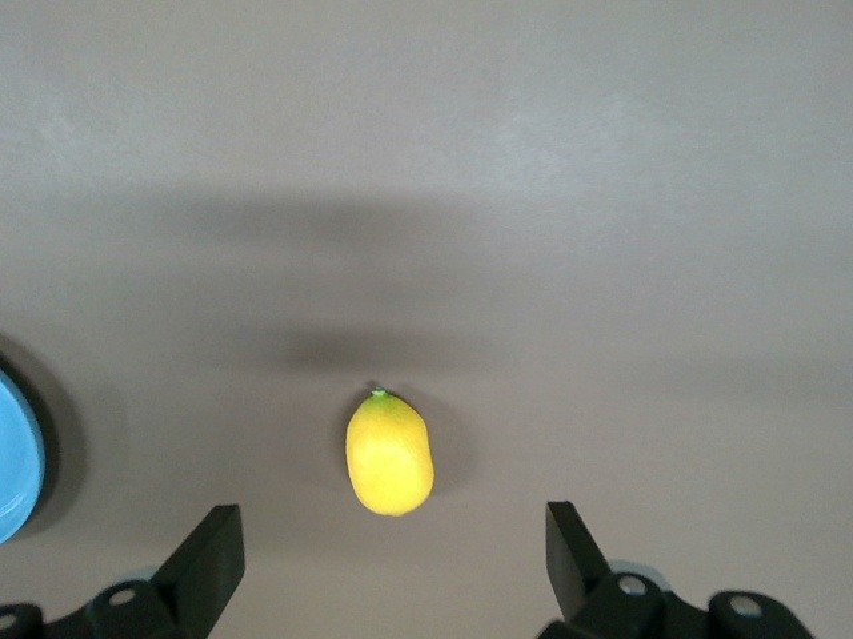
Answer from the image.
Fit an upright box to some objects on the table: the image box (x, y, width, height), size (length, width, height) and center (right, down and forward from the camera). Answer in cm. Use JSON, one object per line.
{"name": "yellow lemon", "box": [347, 387, 87, 128], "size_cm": [7.8, 5.4, 5.9], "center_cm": [-2.4, 8.8, 36.4]}

